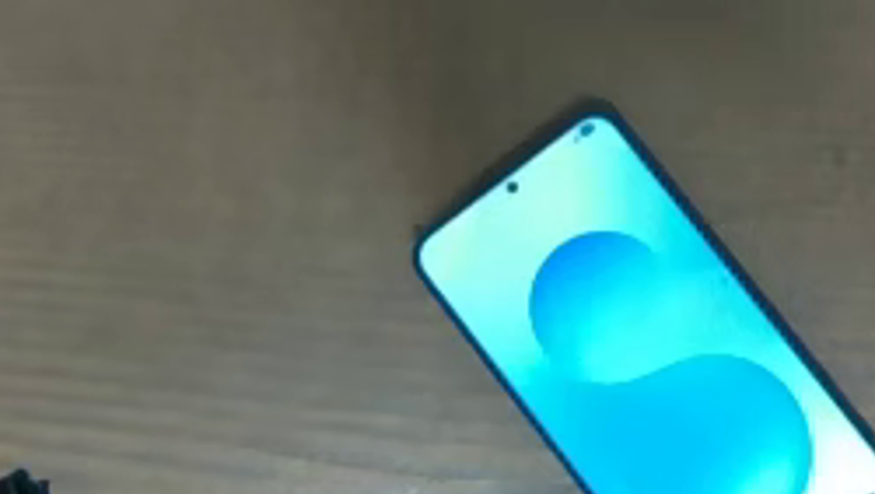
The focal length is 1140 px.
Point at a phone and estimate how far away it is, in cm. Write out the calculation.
Location: (743, 481)
Endpoints: (567, 464), (769, 307)
Apparent size = √((769 - 567)² + (464 - 307)²) = 256 px
Physical size ≈ 7.4 cm
Distance from the camera = focal length · physical size / apparent size = 1140 · 7.4 / 256 = 33.0 cm
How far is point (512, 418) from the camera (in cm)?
33.7
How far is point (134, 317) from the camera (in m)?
0.337
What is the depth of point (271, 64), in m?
0.352
